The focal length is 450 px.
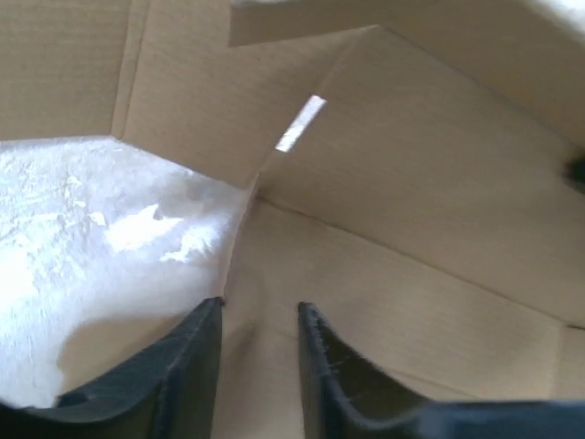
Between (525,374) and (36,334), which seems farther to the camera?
(525,374)

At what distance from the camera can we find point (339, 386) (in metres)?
0.079

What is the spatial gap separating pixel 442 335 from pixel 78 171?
16.8 centimetres

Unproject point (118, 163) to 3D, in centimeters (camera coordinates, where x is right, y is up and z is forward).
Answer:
(-6.5, 2.1, 16.8)

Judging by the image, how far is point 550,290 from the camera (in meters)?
0.204

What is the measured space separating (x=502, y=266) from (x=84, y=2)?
0.180 meters

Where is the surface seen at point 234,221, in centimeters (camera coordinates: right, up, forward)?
(-2.3, -0.1, 17.9)

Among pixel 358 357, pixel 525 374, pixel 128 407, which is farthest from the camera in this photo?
pixel 525 374

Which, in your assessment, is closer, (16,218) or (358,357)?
(358,357)

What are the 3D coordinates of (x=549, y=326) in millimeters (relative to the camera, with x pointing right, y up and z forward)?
(130, -54, 227)

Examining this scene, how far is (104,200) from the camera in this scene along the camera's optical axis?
6.47 inches

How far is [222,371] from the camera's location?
0.169 metres

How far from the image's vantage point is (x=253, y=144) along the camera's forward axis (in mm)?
156

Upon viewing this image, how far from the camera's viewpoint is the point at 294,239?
7.33 inches

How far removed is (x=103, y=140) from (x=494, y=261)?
16.6 centimetres

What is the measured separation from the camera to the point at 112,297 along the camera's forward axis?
16.1 centimetres

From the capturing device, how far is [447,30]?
0.336 feet

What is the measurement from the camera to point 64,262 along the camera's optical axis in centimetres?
15.7

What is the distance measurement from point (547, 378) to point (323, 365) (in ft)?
0.608

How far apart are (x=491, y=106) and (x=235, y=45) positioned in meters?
0.071

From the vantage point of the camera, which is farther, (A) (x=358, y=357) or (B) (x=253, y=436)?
(B) (x=253, y=436)

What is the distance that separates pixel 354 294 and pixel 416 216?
0.043m

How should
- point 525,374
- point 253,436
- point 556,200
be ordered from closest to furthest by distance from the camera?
1. point 556,200
2. point 253,436
3. point 525,374
